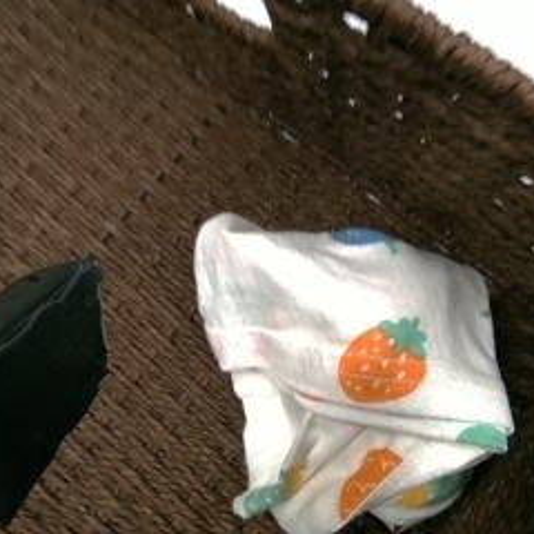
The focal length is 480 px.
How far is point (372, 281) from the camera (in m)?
0.157
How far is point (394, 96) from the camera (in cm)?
12.7
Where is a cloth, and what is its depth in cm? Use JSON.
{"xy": [345, 314], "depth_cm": 15.0}
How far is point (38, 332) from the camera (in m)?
0.070
